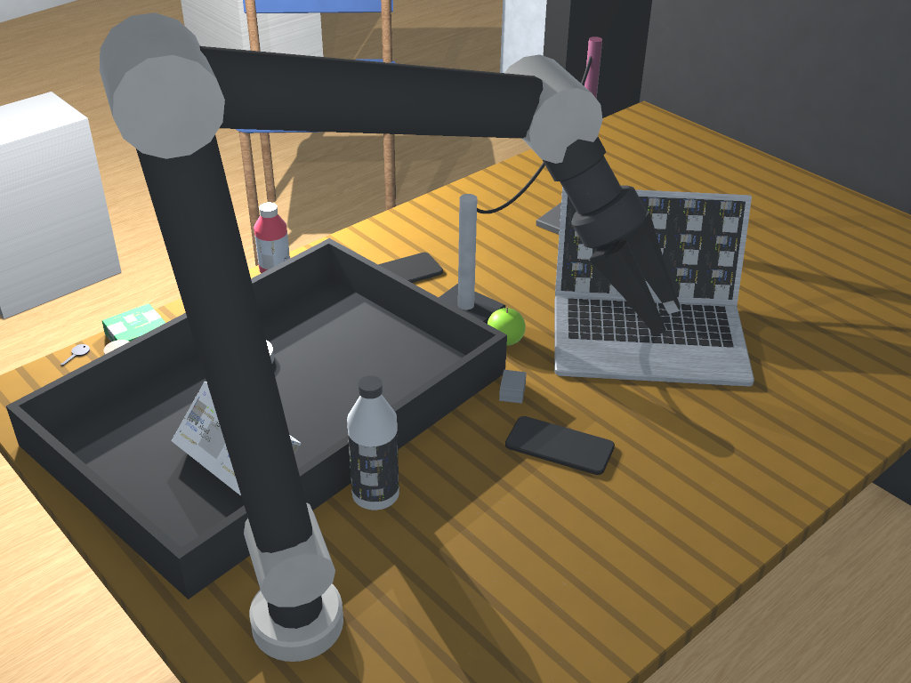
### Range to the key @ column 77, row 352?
roughly 1.67 meters

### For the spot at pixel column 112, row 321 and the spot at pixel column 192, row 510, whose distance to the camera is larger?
the spot at pixel column 112, row 321

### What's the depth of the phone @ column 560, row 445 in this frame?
roughly 1.50 meters

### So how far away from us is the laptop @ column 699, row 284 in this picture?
roughly 1.77 meters

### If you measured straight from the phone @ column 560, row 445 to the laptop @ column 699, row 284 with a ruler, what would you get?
roughly 0.44 meters

